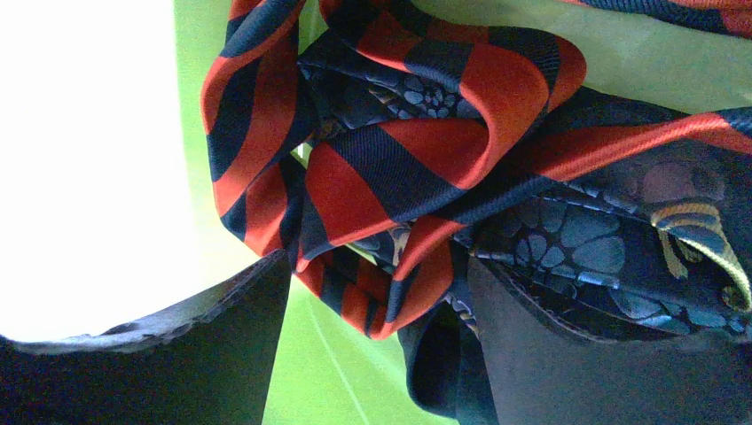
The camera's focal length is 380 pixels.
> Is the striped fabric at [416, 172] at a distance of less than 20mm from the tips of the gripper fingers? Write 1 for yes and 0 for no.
0
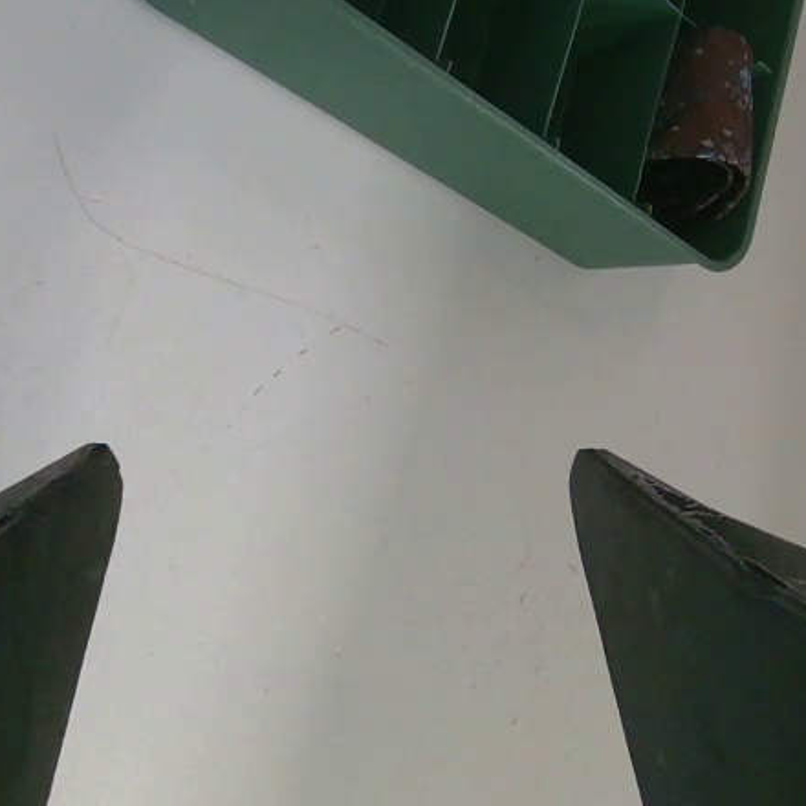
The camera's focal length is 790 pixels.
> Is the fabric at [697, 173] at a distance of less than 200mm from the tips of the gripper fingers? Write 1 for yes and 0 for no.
0
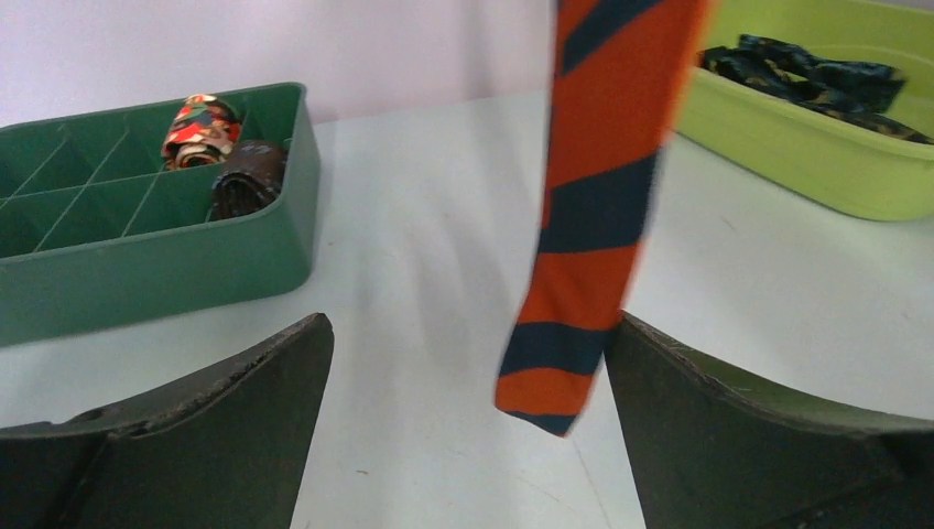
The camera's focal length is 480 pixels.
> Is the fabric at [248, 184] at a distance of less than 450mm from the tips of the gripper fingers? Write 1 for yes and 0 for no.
1
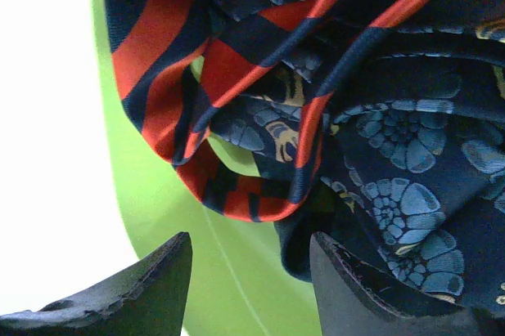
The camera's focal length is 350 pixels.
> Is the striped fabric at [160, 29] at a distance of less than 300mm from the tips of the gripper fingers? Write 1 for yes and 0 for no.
1
